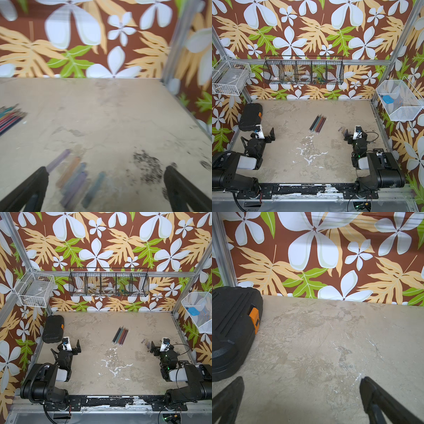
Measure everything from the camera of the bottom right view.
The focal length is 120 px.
Would you say the orange latch seen at (254, 314) is less than 0.3 metres from the gripper's fingertips? Answer yes or no.
Answer: Yes.
